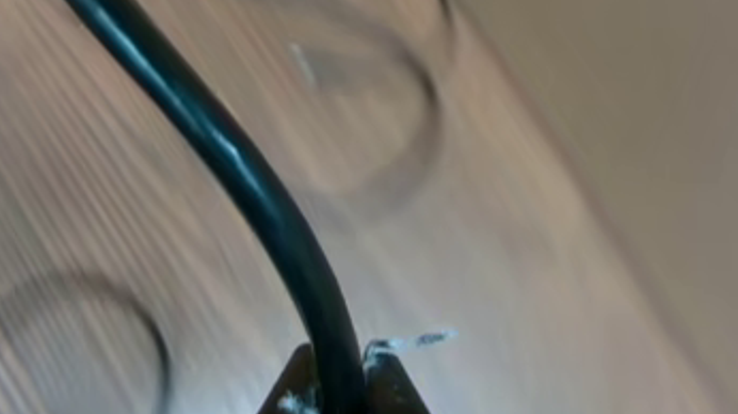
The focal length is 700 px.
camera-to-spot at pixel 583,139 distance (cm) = 50.1
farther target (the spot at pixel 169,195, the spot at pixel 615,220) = spot at pixel 615,220
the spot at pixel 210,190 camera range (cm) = 44.2
